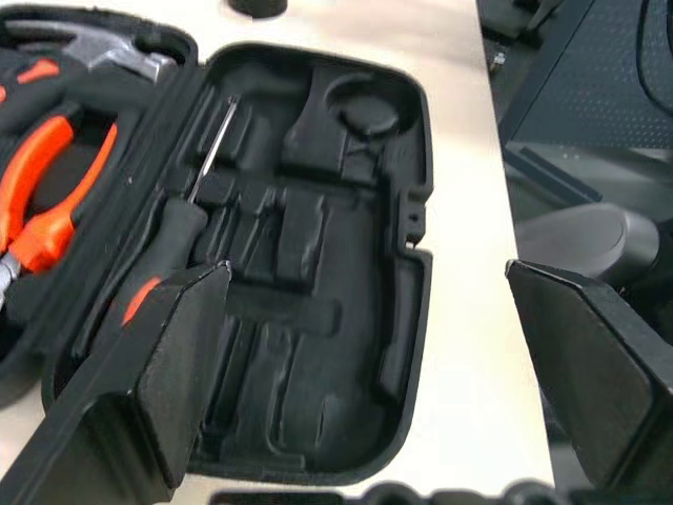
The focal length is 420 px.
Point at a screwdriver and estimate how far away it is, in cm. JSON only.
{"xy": [164, 257], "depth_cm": 18.0}
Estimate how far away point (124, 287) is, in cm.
16.9
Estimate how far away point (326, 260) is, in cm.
20.7
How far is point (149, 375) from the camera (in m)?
0.061
